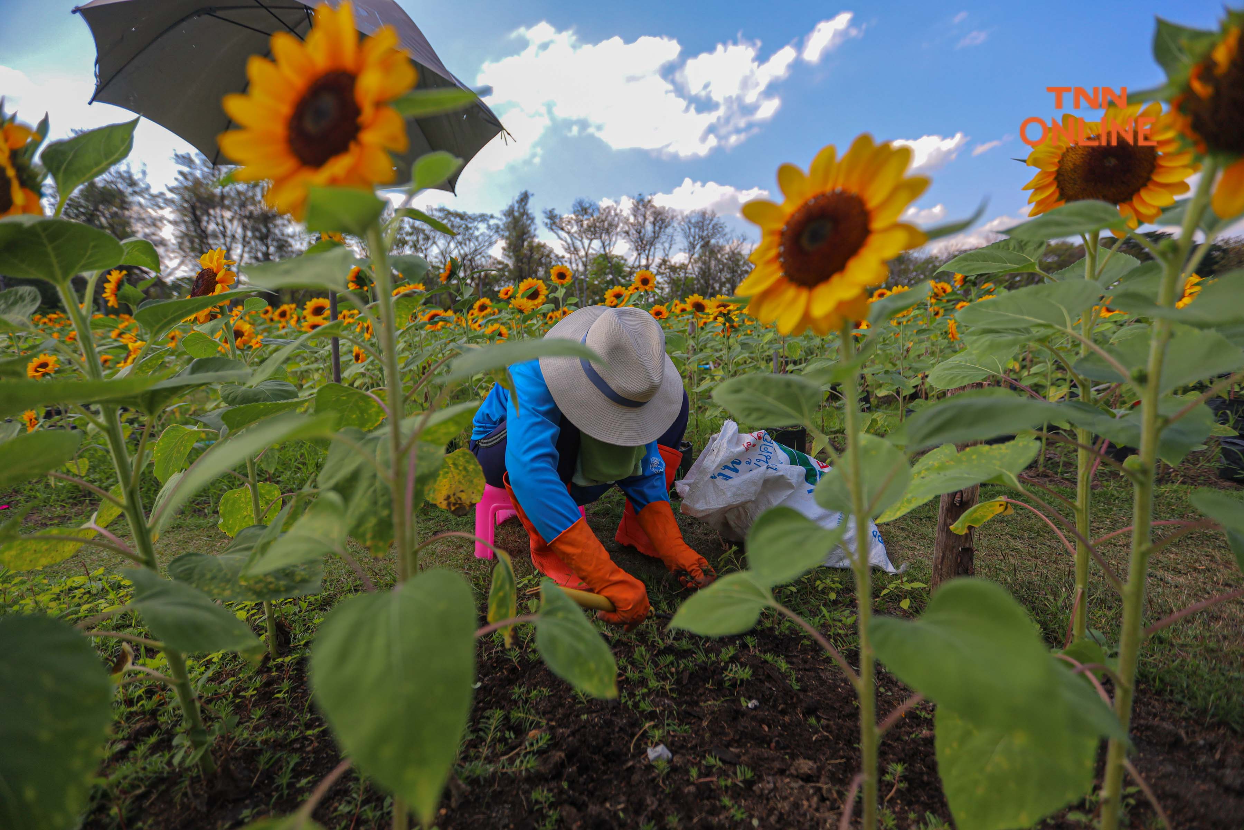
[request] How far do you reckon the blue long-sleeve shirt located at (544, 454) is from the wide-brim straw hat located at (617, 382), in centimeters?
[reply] 23.5
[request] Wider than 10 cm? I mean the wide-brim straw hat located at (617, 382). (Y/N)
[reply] Y
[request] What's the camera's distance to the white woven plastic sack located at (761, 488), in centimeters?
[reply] 181.9
